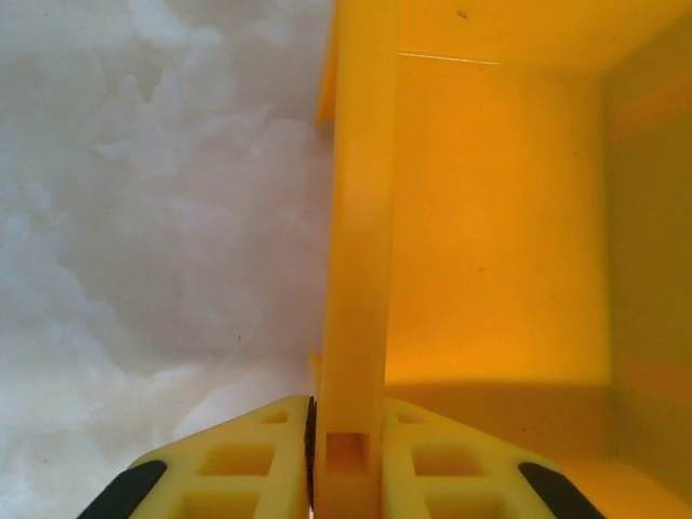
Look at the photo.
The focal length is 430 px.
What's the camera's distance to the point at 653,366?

5.5 in

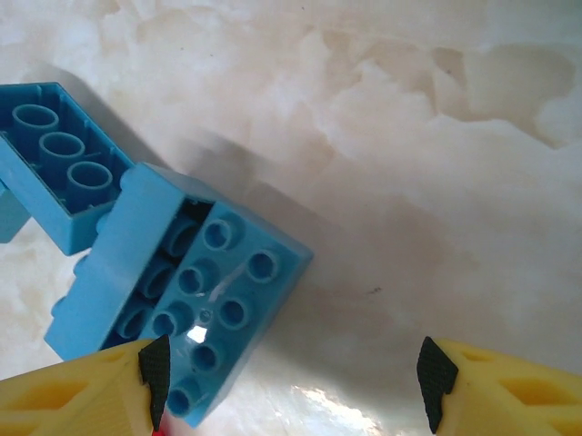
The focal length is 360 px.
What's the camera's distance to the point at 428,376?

3.5 in

